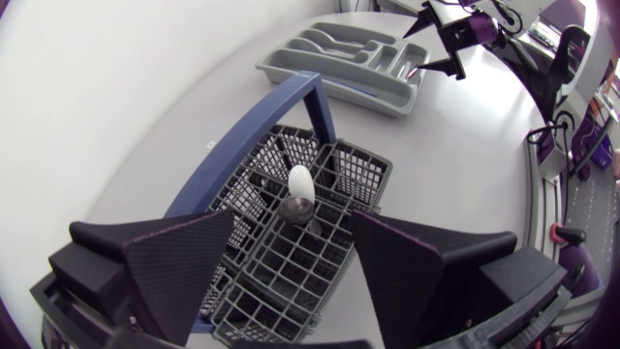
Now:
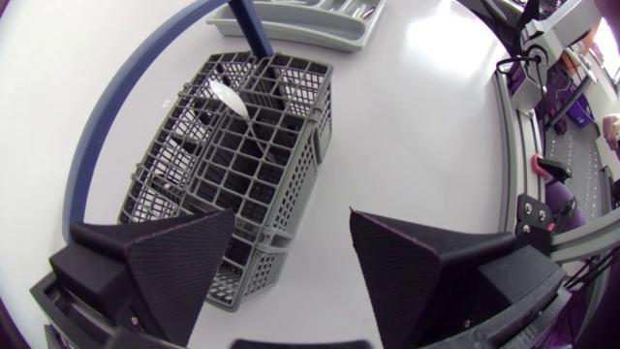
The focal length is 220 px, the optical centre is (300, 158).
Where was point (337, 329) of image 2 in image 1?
out of view
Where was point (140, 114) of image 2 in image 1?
[183, 149]
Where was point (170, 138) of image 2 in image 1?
[226, 200]
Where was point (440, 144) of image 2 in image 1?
[470, 216]
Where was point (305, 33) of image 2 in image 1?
[355, 95]
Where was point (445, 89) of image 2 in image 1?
[480, 159]
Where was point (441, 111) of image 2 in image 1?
[474, 182]
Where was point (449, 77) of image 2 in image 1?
[485, 145]
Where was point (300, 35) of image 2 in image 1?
[349, 96]
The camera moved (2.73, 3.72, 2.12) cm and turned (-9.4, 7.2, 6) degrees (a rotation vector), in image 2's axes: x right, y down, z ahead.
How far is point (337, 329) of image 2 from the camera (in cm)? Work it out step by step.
Same point in image 1: out of view, so can't triangulate
Depth ≈ 19.2 cm
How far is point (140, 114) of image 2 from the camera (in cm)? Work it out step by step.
Same point in image 1: (183, 149)
Lens distortion: too large to triangulate
Depth ≈ 38.3 cm
